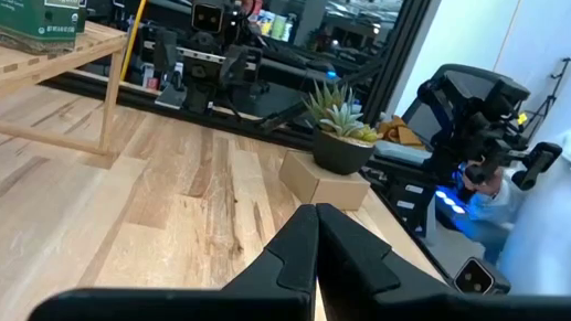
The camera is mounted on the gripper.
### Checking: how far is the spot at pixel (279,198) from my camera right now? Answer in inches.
21.1 inches

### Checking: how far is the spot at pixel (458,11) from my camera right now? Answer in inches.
82.4 inches

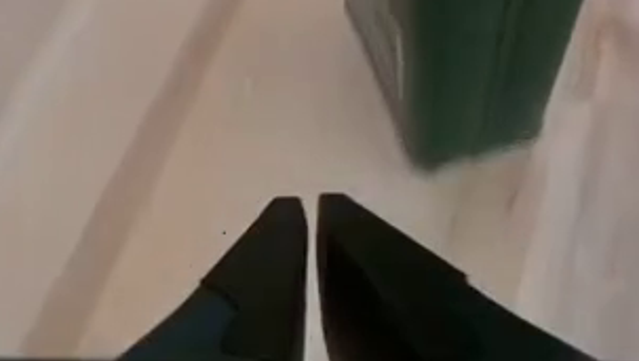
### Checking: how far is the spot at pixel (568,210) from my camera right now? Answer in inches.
6.7 inches

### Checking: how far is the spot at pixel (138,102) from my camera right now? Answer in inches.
7.5 inches

